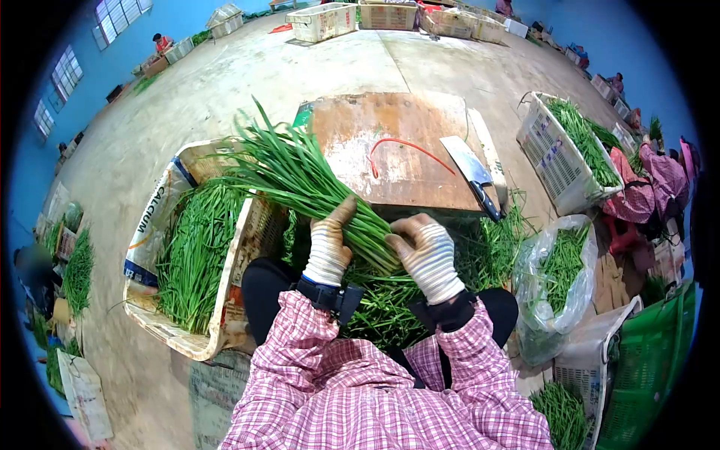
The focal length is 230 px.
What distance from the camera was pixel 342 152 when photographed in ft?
1.867

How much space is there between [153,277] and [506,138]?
1966 mm

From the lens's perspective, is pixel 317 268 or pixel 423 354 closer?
pixel 317 268

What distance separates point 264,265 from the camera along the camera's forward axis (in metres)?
0.423

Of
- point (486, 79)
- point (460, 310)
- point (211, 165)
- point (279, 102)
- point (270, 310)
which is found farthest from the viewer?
point (486, 79)

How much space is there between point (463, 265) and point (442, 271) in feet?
1.321

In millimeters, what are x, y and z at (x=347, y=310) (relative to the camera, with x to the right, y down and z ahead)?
(-18, 130, 360)

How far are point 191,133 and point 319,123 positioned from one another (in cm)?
134.2

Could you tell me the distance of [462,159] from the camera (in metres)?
0.565

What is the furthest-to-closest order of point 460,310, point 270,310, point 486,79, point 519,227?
point 486,79
point 519,227
point 270,310
point 460,310

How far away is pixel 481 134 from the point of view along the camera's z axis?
0.628m

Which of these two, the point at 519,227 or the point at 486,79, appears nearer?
the point at 519,227

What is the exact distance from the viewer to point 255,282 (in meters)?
0.419

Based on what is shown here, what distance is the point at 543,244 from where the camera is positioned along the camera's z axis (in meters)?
0.653

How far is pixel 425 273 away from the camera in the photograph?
31.8 centimetres

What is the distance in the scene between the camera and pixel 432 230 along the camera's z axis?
316mm

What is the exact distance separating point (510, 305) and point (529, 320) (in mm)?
345

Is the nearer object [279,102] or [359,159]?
[359,159]

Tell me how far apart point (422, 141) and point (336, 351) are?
1.883 feet

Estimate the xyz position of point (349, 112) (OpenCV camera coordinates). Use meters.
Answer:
(-0.028, -0.356, 0.633)

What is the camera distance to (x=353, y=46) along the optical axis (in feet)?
5.490

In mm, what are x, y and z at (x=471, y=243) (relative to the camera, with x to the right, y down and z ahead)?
(395, 46, 738)

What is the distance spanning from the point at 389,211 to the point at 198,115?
5.738 ft
